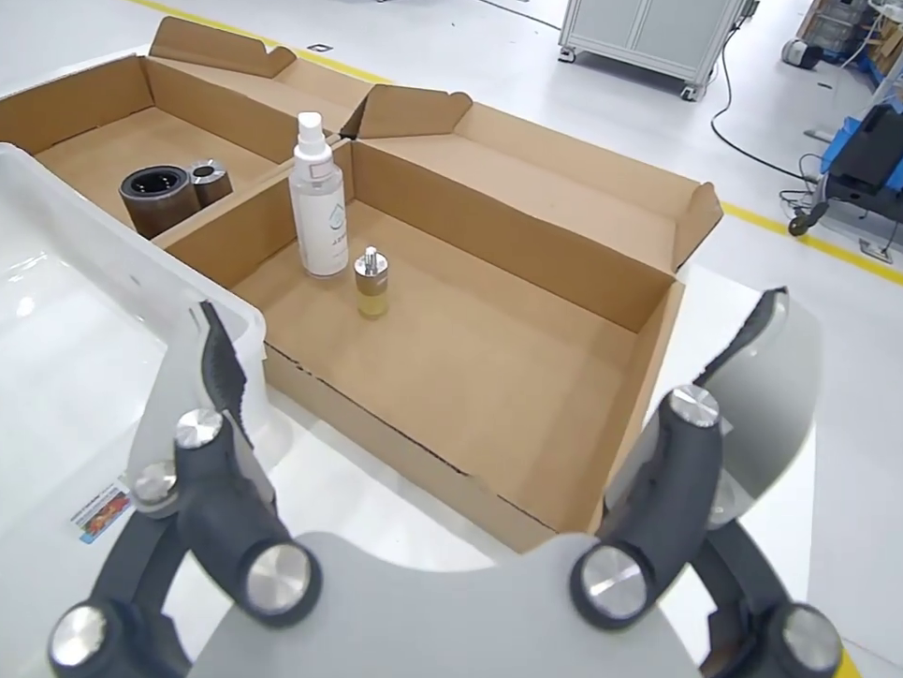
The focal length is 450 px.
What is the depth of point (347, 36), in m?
2.678
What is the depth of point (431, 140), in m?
0.522
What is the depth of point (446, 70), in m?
2.445
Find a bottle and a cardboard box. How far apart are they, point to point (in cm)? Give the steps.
Bottle: at (317, 183), depth ≈ 32.4 cm
Cardboard box: at (504, 382), depth ≈ 33.7 cm
Offset across the image ≈ 20.0 cm
Depth offset = 33.7 - 32.4 = 1.3 cm
Total distance = √(offset across the image² + depth offset²) = √(20.0² + 1.3²) = 20.0 cm
